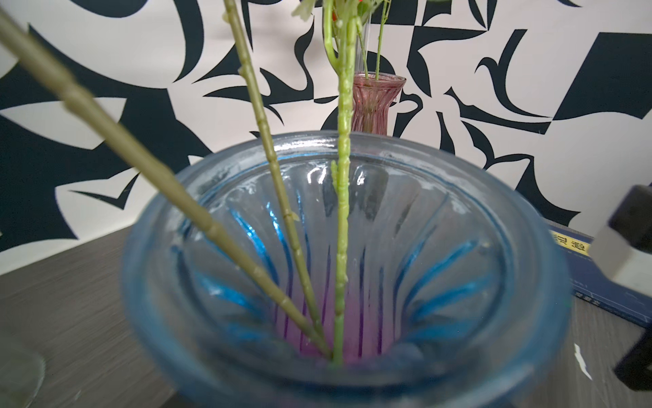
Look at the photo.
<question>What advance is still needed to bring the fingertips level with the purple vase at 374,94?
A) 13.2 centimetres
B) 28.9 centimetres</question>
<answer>B</answer>
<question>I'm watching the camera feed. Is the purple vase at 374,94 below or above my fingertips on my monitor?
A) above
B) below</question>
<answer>A</answer>
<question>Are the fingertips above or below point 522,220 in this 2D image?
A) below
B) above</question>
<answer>A</answer>
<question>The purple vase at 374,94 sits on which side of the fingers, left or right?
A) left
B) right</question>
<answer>B</answer>
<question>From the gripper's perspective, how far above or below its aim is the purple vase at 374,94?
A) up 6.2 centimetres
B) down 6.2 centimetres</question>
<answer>A</answer>
